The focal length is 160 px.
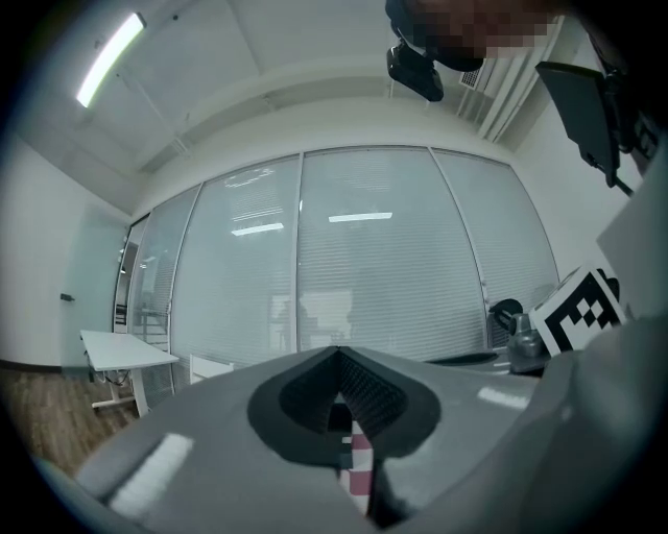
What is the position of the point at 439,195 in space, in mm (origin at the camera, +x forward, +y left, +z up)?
(859, -672, 469)

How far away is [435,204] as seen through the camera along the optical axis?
843mm

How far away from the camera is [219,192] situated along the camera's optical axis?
104.7 cm

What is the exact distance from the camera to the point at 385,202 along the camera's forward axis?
0.877 metres

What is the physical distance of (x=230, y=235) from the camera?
0.919 metres

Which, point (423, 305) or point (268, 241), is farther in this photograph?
point (268, 241)

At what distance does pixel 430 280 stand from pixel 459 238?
337 millimetres

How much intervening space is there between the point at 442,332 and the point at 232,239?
1.326m

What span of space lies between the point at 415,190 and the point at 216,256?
1.360 meters

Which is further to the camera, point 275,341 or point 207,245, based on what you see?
point 207,245

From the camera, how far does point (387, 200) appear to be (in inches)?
34.64

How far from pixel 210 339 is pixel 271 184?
1.103 m

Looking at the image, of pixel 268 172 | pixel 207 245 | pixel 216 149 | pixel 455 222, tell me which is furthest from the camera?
pixel 216 149

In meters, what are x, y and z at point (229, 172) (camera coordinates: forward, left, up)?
(1.092, 0.931, 0.832)

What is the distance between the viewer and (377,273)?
77.5 centimetres

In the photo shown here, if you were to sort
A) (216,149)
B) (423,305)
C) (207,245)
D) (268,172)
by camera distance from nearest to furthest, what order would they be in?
(423,305)
(207,245)
(268,172)
(216,149)

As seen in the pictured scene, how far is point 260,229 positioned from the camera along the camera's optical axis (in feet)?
2.970

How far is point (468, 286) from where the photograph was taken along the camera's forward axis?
0.702 meters

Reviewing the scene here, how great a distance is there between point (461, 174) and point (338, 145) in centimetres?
96.4

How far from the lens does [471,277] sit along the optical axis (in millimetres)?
710

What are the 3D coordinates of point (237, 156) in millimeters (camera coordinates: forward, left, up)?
(1141, 914, 1032)

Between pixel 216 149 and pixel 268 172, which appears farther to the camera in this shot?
pixel 216 149

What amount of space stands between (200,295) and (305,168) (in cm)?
112.6
